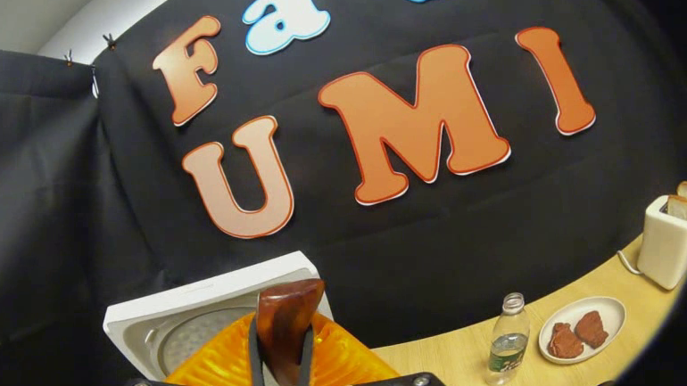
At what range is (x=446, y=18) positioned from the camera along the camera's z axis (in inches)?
21.05

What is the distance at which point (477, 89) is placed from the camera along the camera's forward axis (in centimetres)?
55.1

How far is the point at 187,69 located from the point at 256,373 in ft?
2.84

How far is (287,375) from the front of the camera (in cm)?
10.3

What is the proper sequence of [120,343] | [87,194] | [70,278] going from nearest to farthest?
[120,343], [70,278], [87,194]

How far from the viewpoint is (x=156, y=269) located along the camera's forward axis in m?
0.74

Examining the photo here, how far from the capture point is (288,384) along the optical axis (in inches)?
4.07

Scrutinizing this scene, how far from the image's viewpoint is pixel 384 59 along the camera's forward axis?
1.896ft

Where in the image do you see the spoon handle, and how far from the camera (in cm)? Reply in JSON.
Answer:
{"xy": [287, 324], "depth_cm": 10.4}

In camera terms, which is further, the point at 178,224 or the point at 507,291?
the point at 178,224

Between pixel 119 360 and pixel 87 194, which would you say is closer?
pixel 119 360

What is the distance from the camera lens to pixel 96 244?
57.1 centimetres

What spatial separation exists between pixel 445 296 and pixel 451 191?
0.939ft

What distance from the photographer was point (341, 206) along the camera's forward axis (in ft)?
2.10

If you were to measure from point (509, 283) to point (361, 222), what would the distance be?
42.9 centimetres

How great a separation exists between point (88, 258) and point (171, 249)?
0.905 feet

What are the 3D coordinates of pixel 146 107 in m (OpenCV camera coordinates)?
(-0.623, -0.321, 0.718)

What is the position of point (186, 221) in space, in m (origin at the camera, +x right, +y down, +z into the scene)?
(-0.460, 0.101, 0.742)
